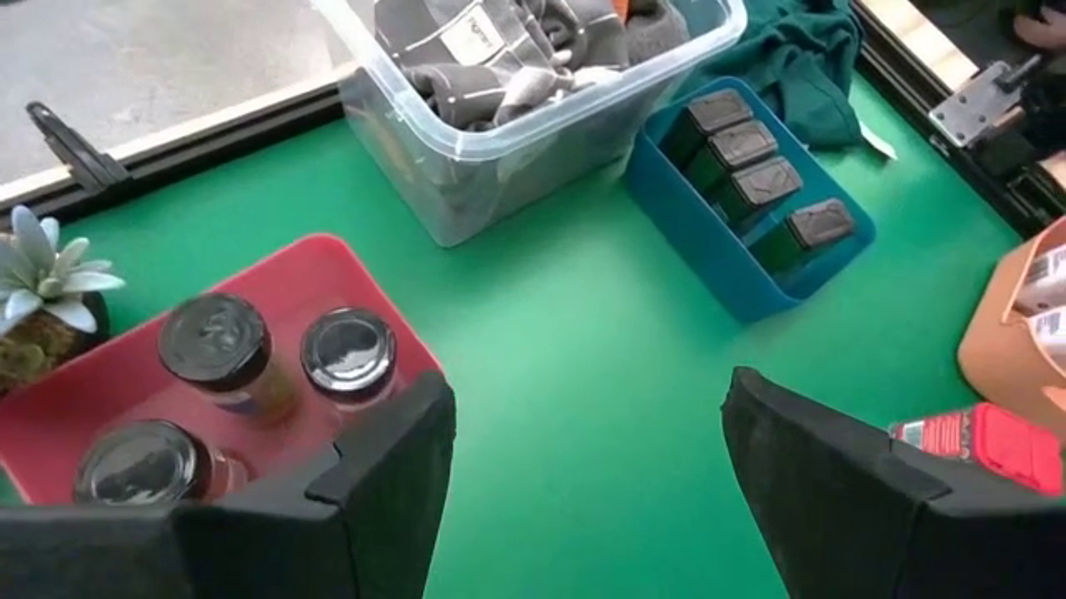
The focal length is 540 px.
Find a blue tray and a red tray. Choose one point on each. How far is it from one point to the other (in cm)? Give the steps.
Blue tray: pixel (753, 293), depth: about 41.7 cm
Red tray: pixel (112, 388), depth: about 29.3 cm
Gap across the image: about 40.5 cm
Depth gap = 41.7 - 29.3 = 12.4 cm
Distance = sqrt(gap across the image^2 + depth gap^2) = sqrt(40.5^2 + 12.4^2) = 42.4 cm
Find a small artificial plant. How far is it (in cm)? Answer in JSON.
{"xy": [50, 282], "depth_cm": 25.2}
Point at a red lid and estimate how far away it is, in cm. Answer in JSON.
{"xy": [1016, 448], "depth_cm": 36.2}
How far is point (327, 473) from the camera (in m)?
0.065
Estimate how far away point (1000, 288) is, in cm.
49.3
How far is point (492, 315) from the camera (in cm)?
40.1
